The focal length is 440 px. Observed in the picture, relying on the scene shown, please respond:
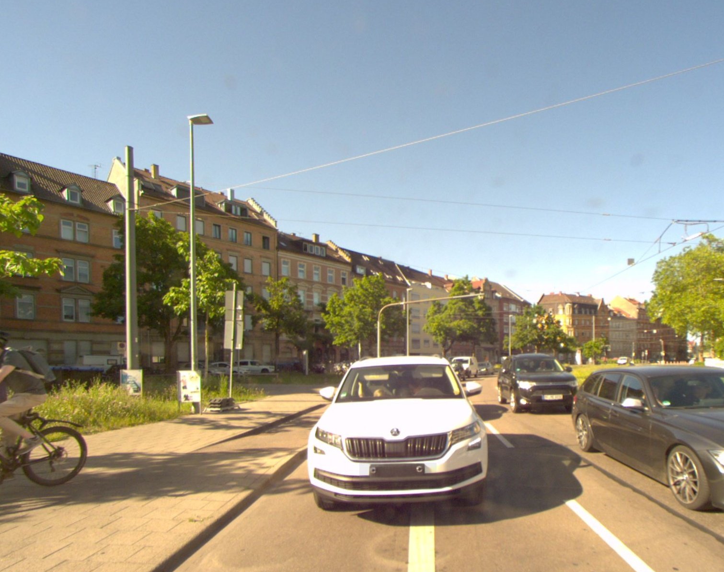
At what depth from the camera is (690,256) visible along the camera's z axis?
52470 millimetres

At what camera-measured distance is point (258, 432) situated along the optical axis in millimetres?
10409

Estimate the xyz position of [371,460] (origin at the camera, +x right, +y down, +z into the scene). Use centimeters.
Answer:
(9, 155, 369)

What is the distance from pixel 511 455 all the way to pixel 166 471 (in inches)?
218

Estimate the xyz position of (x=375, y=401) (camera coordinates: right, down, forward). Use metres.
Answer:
(0.18, 1.37, 5.01)

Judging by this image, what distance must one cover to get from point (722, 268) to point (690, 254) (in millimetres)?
4252

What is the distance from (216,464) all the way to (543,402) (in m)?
7.74

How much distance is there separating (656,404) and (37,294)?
4819 centimetres

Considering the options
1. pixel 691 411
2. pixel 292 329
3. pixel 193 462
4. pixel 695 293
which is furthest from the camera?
pixel 695 293

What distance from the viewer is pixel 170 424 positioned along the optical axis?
1138cm

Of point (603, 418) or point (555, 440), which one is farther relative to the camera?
point (555, 440)

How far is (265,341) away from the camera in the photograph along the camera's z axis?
5645 cm

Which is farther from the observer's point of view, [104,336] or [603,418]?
[104,336]

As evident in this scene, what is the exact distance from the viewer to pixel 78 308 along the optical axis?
4363 cm

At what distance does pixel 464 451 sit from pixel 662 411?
319cm

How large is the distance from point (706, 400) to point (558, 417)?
6.18 meters

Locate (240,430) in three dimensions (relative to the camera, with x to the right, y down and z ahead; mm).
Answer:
(-2886, 3535, 10553)

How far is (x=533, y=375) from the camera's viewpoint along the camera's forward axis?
470 inches

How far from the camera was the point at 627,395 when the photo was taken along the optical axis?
540cm

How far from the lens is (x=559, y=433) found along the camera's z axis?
8582 mm

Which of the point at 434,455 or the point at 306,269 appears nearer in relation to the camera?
the point at 434,455

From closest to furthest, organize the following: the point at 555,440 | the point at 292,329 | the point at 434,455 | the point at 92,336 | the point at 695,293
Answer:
1. the point at 434,455
2. the point at 555,440
3. the point at 292,329
4. the point at 92,336
5. the point at 695,293

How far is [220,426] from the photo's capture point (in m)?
11.2
